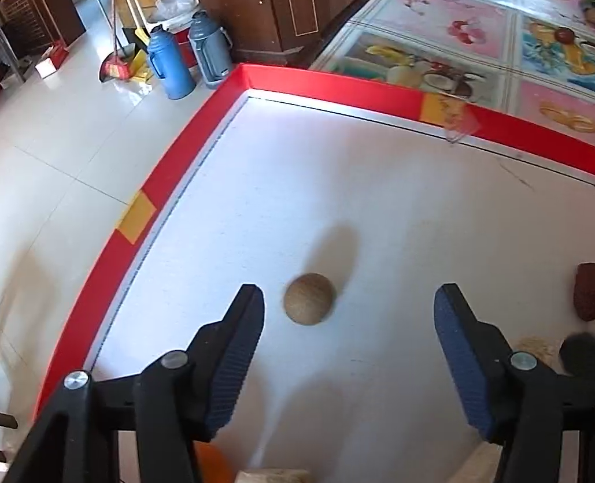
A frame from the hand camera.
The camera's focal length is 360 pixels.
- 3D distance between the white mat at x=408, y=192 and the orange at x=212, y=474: 16.9 centimetres
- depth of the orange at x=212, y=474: 11.7 centimetres
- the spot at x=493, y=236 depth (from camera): 16.6 centimetres
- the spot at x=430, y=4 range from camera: 29.3 centimetres
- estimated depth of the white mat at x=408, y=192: 18.6 centimetres
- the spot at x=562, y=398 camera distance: 5.9 centimetres
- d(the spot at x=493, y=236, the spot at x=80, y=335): 22.2 centimetres
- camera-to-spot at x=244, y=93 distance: 23.0 centimetres
